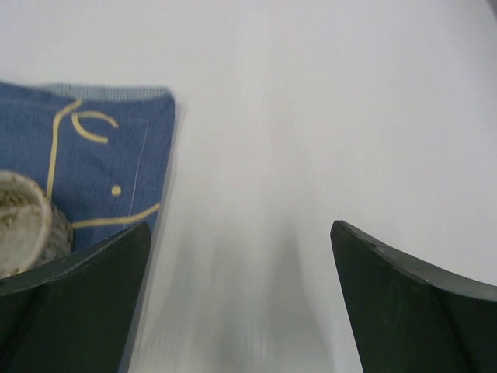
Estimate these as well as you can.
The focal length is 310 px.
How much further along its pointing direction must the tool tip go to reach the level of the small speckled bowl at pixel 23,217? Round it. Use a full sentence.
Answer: Along the gripper's pointing direction, the small speckled bowl at pixel 23,217 lies ahead of the fingertips by 0.03 meters.
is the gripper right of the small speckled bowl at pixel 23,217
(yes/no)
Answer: yes
